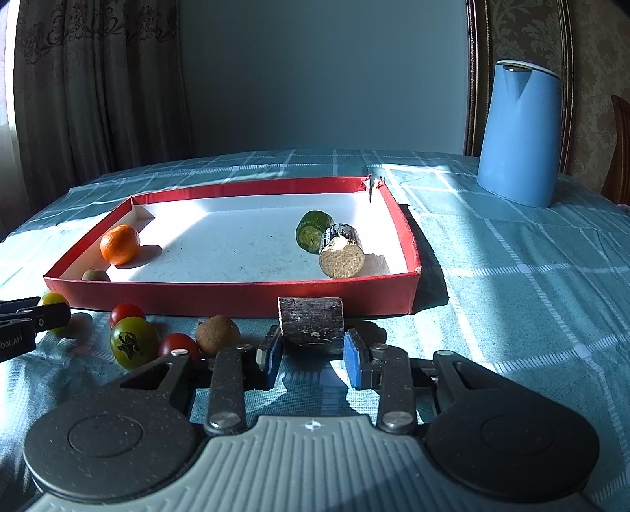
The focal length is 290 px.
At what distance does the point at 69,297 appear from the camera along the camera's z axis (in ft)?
0.616

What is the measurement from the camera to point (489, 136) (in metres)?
0.393

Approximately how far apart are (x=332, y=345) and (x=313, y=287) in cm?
4.5

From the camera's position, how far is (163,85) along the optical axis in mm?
1029

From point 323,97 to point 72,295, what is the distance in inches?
42.65

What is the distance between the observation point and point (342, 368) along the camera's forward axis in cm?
13.9

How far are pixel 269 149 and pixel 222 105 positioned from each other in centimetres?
30.2

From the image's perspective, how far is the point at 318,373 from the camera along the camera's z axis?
0.458 ft

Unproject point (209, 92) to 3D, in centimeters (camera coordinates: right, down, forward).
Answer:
(-46.1, -76.6, 111.0)

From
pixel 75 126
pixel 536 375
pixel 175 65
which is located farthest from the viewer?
pixel 175 65

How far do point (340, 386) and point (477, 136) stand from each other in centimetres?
97.2

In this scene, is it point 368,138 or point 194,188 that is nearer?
point 194,188

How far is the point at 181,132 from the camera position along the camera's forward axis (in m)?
1.218

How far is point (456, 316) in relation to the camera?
18.2cm

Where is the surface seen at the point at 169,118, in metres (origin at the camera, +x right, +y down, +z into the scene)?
(-0.655, -0.663, 1.128)

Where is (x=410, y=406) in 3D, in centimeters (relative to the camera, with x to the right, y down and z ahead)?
(2.3, 3.4, 6.1)

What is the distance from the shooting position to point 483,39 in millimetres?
615

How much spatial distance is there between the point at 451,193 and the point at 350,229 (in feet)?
0.819

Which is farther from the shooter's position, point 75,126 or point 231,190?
point 75,126

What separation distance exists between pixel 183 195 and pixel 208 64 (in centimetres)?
110.3

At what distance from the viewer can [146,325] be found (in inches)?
5.99

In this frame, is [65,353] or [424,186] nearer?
[65,353]

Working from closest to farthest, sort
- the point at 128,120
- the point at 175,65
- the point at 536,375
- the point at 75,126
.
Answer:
the point at 536,375 < the point at 75,126 < the point at 128,120 < the point at 175,65
